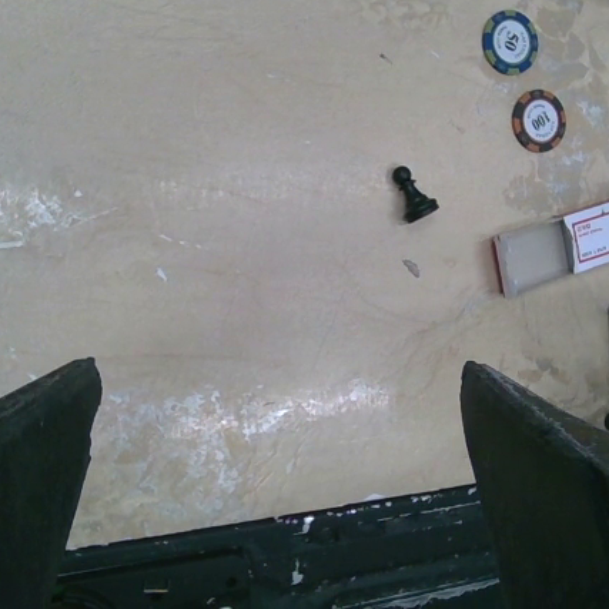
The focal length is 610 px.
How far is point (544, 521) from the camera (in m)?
0.098
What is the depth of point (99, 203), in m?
0.314
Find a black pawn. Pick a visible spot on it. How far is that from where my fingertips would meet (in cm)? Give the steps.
Where the fingertips would meet: pixel (280, 373), depth ≈ 14.8 cm
Black pawn: pixel (418, 203), depth ≈ 35.2 cm
Forward = object depth - fingertip depth = 35.2 - 14.8 = 20.4 cm
Right of the fingertips ≈ 6.8 cm
Down from the fingertips ≈ -6.4 cm
Distance = √(forward² + right² + down²) = √(20.4² + 6.8² + (-6.4)²) = 22.4 cm
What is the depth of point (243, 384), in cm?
34.3
